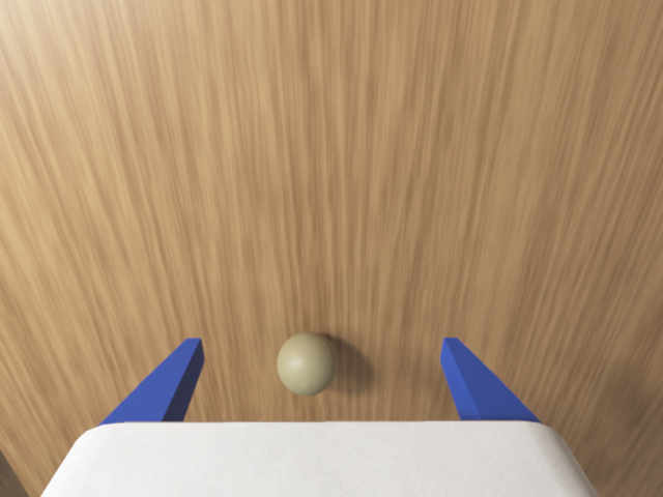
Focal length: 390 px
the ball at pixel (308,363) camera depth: 27.2 cm.
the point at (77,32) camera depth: 21.2 cm.
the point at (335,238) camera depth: 27.2 cm.
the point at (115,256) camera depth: 27.6 cm.
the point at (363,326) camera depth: 30.9 cm.
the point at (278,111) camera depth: 23.3 cm.
